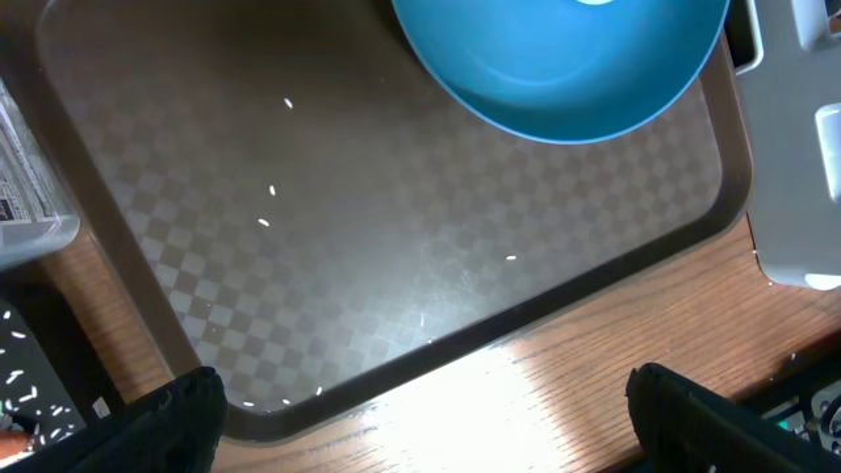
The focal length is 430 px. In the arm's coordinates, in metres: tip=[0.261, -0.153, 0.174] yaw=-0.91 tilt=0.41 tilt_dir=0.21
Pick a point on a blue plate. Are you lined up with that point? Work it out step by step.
Blue plate: at (568, 70)
Where the gripper would land: (369, 265)
Gap right in the picture ~ 0.129 m
Gap up in the picture ~ 0.128 m
Picture right, in the arm's axes = (cos(yaw), sin(yaw)) = (cos(-0.91), sin(-0.91)) = (0.614, -0.790)
Picture up, in the arm's axes = (-sin(yaw), cos(yaw)) = (0.790, 0.614)
Move = gap right * picture right + gap up * picture up = 0.129 * (0.614, -0.790) + 0.128 * (0.790, 0.614) = (0.180, -0.023) m
Goal = tip + move = (0.261, -0.153) + (0.180, -0.023) = (0.441, -0.176) m
Distance to move = sqrt(0.180**2 + (-0.023)**2) = 0.181 m
Lined up (within 0.02 m)? 0.181 >= 0.02, so no
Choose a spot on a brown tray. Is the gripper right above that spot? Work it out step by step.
Brown tray: at (343, 234)
Where the gripper would land: (369, 265)
Gap right in the picture ~ -0.016 m
Gap up in the picture ~ 0.020 m
Picture right, in the arm's axes = (cos(yaw), sin(yaw)) = (cos(-0.91), sin(-0.91)) = (0.614, -0.790)
Picture up, in the arm's axes = (-sin(yaw), cos(yaw)) = (0.790, 0.614)
Move = gap right * picture right + gap up * picture up = -0.016 * (0.614, -0.790) + 0.020 * (0.790, 0.614) = (0.006, 0.025) m
Goal = tip + move = (0.261, -0.153) + (0.006, 0.025) = (0.267, -0.128) m
Distance to move = sqrt(0.006**2 + 0.025**2) = 0.026 m
Lined up (within 0.02 m)? 0.026 >= 0.02, so no
